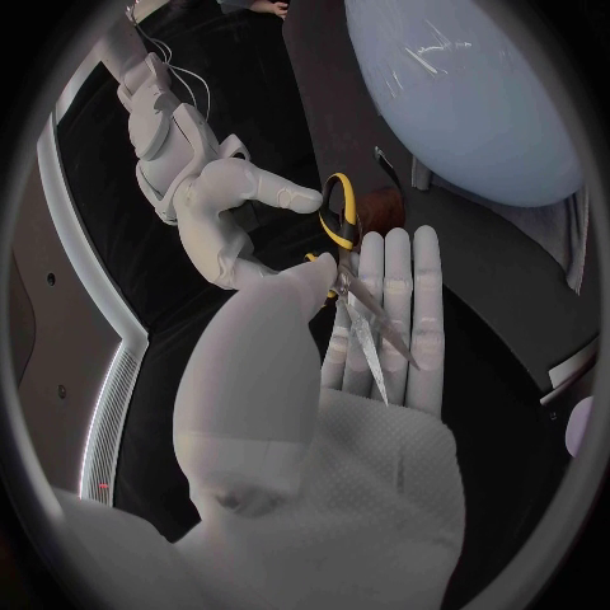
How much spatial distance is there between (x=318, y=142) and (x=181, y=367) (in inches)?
45.87

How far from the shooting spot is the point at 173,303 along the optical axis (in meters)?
1.187

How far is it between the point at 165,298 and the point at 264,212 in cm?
98.6

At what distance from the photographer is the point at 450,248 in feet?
0.688

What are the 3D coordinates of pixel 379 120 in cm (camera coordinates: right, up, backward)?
(13.9, 28.1, -23.7)

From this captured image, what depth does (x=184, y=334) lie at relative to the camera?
40.80 inches

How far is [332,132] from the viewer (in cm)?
40.6

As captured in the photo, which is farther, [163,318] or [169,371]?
[163,318]

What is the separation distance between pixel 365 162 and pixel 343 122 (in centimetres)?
11.1

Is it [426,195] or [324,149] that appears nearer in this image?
[426,195]

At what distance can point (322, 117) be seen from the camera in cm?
41.0

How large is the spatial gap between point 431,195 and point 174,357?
136.3 cm

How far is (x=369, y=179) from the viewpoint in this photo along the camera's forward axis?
1.158 feet

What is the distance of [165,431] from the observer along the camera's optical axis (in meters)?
0.615

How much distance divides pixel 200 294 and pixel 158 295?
0.381 m

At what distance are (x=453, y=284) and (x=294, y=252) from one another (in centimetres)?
98.3

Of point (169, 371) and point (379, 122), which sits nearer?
point (379, 122)

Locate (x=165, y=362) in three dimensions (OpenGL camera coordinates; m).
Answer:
(-0.967, -0.319, -0.929)

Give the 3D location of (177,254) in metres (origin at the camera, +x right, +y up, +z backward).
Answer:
(-0.936, 0.294, -1.026)

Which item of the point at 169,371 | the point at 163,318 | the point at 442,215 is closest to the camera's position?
the point at 442,215

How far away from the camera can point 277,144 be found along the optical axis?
0.785 meters

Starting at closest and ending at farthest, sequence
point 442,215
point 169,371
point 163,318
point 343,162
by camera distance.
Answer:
point 442,215
point 343,162
point 169,371
point 163,318

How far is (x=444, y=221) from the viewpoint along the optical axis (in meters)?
0.204
